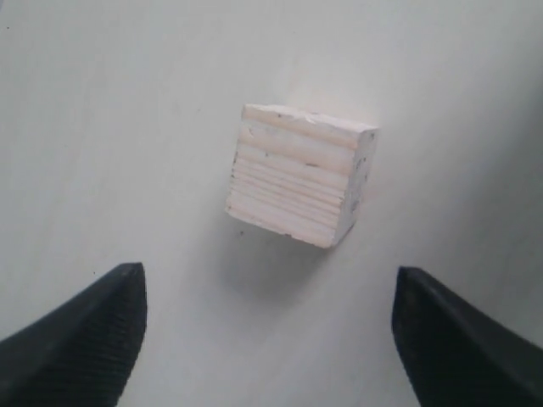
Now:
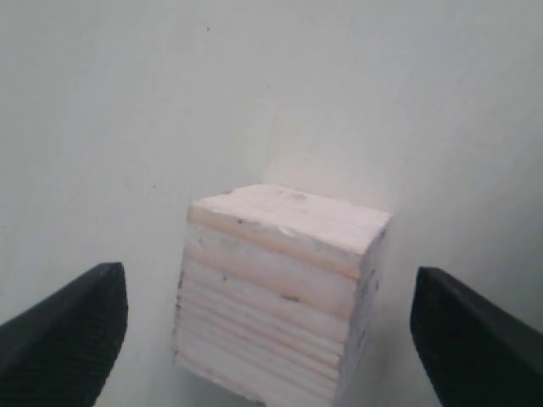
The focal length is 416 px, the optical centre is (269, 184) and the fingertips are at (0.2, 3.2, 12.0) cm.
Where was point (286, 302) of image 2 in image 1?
[308, 167]
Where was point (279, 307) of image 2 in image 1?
[303, 171]
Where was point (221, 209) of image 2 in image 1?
[265, 108]
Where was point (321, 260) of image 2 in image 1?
[332, 138]
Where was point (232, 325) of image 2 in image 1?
[270, 185]
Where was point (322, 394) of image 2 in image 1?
[329, 225]
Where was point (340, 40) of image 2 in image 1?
out of view
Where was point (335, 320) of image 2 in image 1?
[340, 176]
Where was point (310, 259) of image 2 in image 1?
[325, 138]
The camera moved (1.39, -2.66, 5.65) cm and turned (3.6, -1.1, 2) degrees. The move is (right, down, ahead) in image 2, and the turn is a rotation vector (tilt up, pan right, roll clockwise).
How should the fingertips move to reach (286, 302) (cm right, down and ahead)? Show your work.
In image 1: (308, 167)
Lens distortion: small
With the camera's turn undone = (308, 167) rotated by (-3.6, 1.1, -2) degrees = (316, 192)
Disparity in y = 192 - 302 = -110 px
Pixels from centre = 192 - 184 = 8 px
Depth = (focal length · move down - pixels from centre · move ahead) / disparity = (416 · (-2.66) - 8 · 5.65) / (-110) = (-1106.56 - 45.2) / (-110) = -1151.76 / (-110) = 10.5 cm
Right of the camera = (x - centre x) · depth / focal length = (286 - 269) · 10.5 / 416 = 0.4 cm
Down from the camera = (y - centre y) · depth / focal length = (302 - 184) · 10.5 / 416 = 3.0 cm
Offset = (right, down, depth) - fingertips = (0.4, 3.0, 10.5) - (0.2, 3.2, 12.0) = (0.2, -0.2, -1.5) cm
Is that point where the fingertips would close? yes
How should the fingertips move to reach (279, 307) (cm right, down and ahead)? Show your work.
In image 1: (303, 171)
Lens distortion: small
With the camera's turn undone = (303, 171) rotated by (-3.6, 1.1, -2) degrees = (311, 196)
Disparity in y = 196 - 307 = -111 px
Pixels from centre = 196 - 184 = 12 px
Depth = (focal length · move down - pixels from centre · move ahead) / disparity = (416 · (-2.66) - 12 · 5.65) / (-111) = (-1106.56 - 67.8) / (-111) = -1174.36 / (-111) = 10.6 cm
Right of the camera = (x - centre x) · depth / focal length = (279 - 269) · 10.6 / 416 = 0.3 cm
Down from the camera = (y - centre y) · depth / focal length = (307 - 184) · 10.6 / 416 = 3.1 cm
Offset = (right, down, depth) - fingertips = (0.3, 3.1, 10.6) - (0.2, 3.2, 12.0) = (0.1, -0.1, -1.4) cm
Is that point where the fingertips would close? yes
